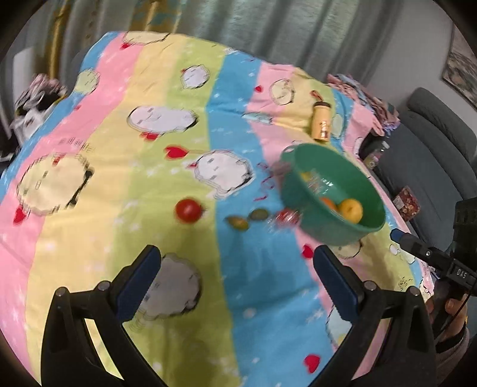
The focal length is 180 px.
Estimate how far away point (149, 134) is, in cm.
31.4
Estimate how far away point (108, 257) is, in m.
0.151
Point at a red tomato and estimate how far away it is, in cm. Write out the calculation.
Position in the image: (189, 211)
Edges: (177, 202), (199, 218)
Apparent span = √((199 − 177)² + (218 − 202)²) = 27 px
Actual span ≈ 3.3 cm
Distance from the camera = focal length × actual span / apparent span = 180 × 3.3 / 27 = 22.0 cm
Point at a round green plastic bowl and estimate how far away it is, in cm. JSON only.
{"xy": [323, 223], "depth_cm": 22.8}
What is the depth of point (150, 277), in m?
0.086
